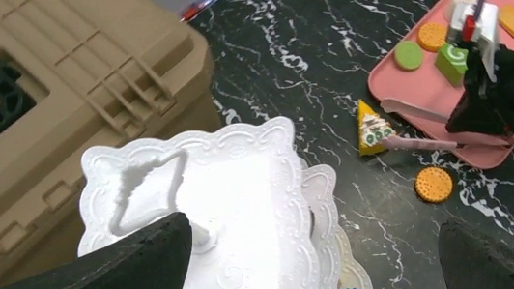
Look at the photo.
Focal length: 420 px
From the wrist camera's view, which side of the orange biscuit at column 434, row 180 faces away from the gripper: right or left?
right
To approach the orange biscuit from its side facing toward the gripper, should you come in from the right or left, in the camera's view?
left
